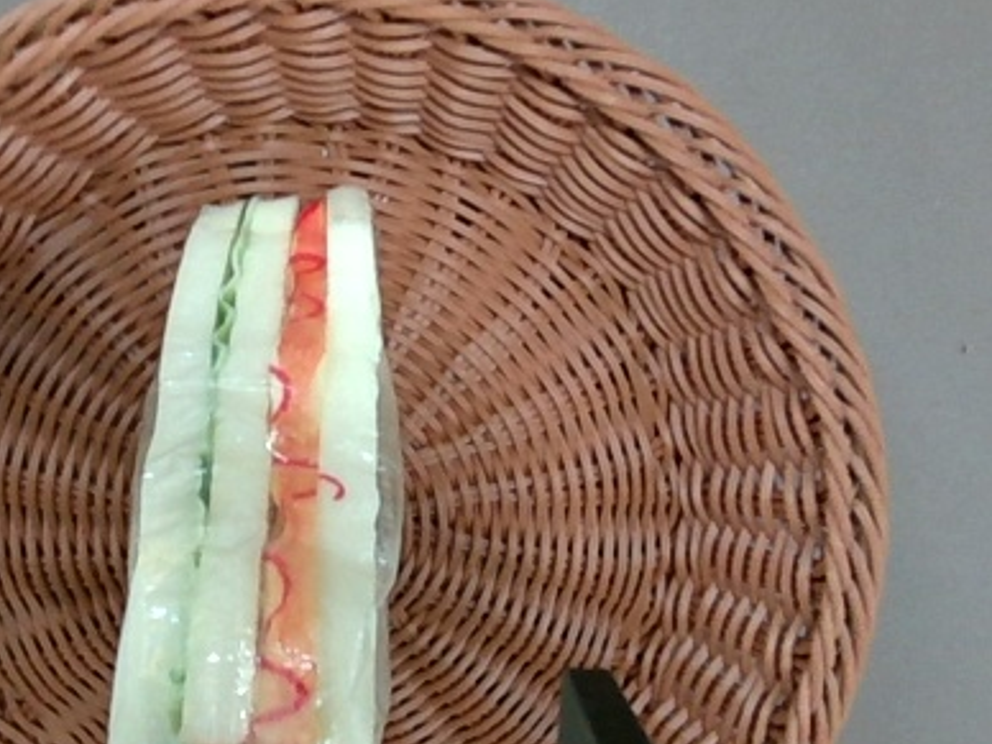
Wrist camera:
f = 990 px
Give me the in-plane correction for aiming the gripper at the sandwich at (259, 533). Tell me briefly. Shift it 0.6 centimetres left and 1.3 centimetres up.
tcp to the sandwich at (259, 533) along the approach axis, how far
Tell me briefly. Still 3.7 centimetres.
